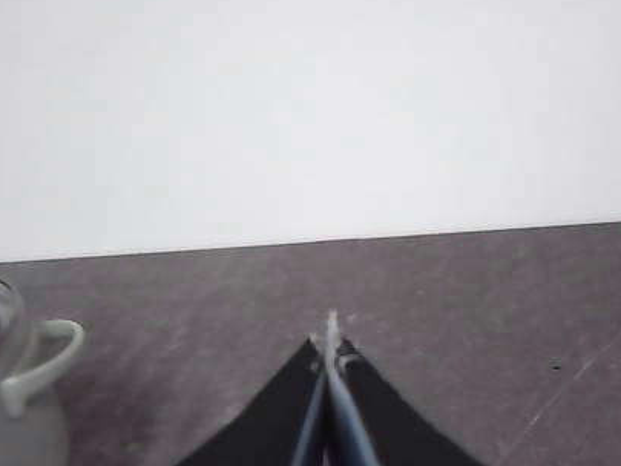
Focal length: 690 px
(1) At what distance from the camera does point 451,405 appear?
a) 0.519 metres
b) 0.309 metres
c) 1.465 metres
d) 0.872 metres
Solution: a)
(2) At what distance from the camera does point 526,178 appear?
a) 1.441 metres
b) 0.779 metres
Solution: b)
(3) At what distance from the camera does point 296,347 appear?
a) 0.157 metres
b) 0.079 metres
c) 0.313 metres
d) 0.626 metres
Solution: d)
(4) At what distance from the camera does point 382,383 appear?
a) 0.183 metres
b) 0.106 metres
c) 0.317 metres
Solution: b)
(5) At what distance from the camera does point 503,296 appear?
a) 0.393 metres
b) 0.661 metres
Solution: b)
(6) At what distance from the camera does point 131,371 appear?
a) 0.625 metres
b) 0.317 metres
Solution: a)
